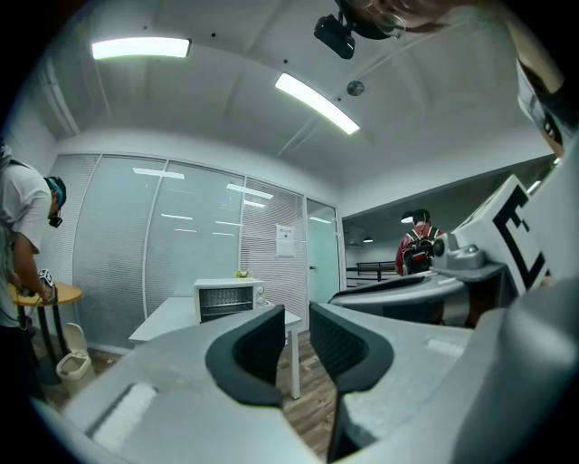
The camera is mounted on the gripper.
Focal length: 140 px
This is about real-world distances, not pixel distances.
<question>Can you measure point 301,135 to point 286,192? No need to be exact.</question>
<answer>1.2 m</answer>
<question>Which is at a greater distance from the camera, point 301,135 or point 337,183?</question>
<answer>Point 337,183</answer>
<question>At what distance from the camera does point 238,133 appear? No need to be exact.</question>
<answer>1.9 m</answer>
